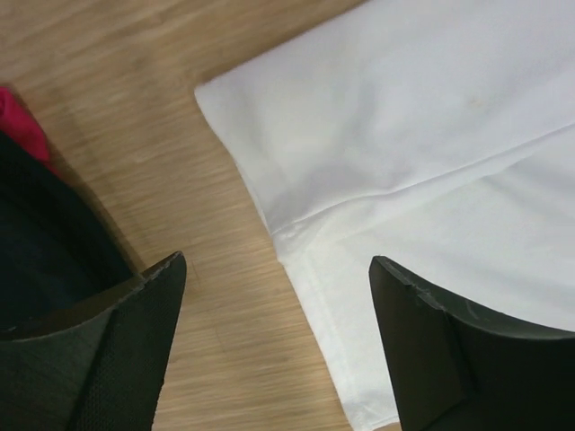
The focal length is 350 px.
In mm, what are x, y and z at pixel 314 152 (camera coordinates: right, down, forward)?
(16, -42, 225)

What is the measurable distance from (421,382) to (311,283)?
6.72 inches

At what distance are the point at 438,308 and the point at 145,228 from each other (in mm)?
221

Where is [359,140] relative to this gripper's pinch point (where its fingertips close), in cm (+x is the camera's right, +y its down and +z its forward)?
(4.8, -6.6, 7.1)

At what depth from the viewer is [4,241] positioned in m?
0.191

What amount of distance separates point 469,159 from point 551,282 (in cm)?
11.7

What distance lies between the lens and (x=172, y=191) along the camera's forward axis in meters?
0.244

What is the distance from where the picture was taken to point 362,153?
22.3 centimetres

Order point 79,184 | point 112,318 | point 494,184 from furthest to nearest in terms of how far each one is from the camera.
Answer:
point 79,184 → point 494,184 → point 112,318

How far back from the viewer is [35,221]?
0.200 metres

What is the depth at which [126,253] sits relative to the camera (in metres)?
0.268

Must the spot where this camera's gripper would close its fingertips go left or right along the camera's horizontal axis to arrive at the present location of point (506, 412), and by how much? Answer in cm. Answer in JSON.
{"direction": "right", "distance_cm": 4.4}

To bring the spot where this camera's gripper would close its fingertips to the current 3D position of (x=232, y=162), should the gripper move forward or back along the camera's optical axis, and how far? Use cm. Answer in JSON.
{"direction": "forward", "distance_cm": 8.3}

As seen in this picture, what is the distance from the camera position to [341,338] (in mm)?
286

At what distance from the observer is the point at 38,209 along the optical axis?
0.679 ft

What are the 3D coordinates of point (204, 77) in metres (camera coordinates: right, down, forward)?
(-0.051, -0.084, 0.211)

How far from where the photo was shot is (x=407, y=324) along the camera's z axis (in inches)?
4.25

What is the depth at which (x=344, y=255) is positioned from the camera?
254 millimetres

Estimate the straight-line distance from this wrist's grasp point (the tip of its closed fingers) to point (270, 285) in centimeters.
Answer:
12.6

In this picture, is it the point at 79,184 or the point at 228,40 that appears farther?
the point at 79,184

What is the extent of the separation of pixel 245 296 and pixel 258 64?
168mm

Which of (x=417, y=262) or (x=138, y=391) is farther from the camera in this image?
(x=417, y=262)

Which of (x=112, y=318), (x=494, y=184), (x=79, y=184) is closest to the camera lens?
(x=112, y=318)

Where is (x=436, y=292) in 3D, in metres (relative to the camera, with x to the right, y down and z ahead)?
(0.043, 0.022, 0.101)

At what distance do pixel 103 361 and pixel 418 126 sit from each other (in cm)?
20.1

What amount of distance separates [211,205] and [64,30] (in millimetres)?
135

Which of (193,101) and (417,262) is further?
(417,262)
